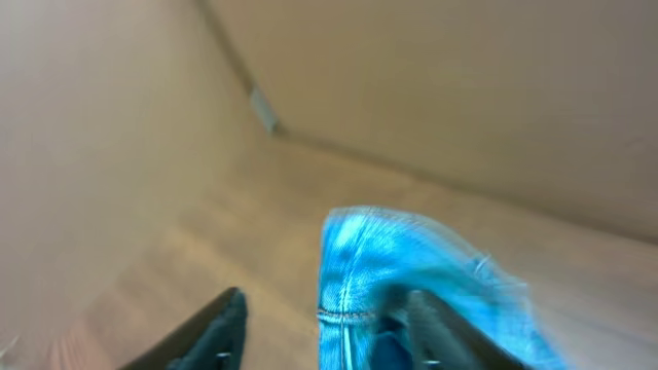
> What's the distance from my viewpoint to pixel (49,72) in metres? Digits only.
0.629
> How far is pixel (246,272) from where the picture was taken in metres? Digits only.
0.735
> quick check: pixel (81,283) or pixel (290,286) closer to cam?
pixel (290,286)
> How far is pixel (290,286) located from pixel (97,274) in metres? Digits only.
0.495
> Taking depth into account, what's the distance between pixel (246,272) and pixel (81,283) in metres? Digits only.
0.403
